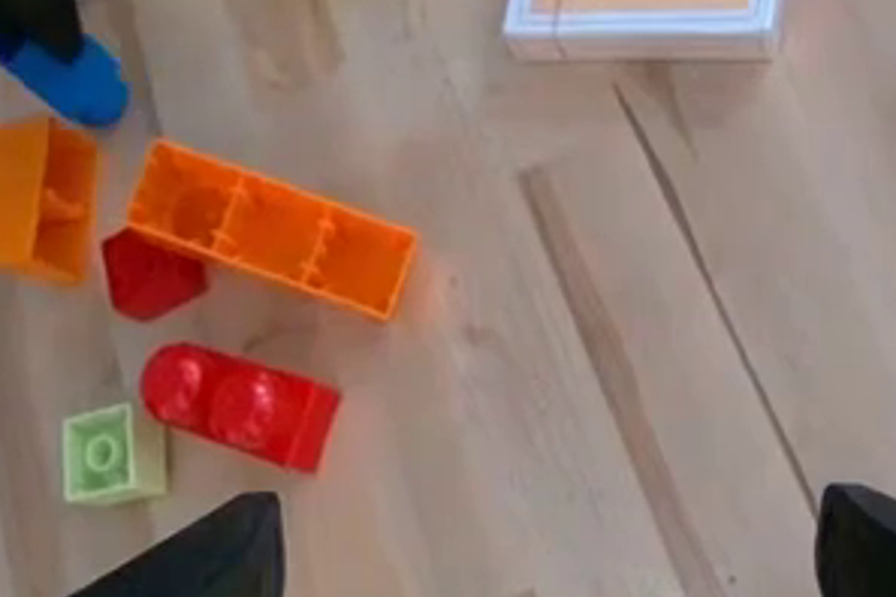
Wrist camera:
- From the long orange block at 212,212 to the green block at 110,438: what is the 3D move in camera-relative left/right, up/down and forward/back? (in inches)
- left 1.7in, down 3.2in, forward 0.6in
- Is the long orange block at 212,212 narrow enough for a 3in grip?
- yes
- Does the green block at 110,438 span more than 0.6in in width?
- yes
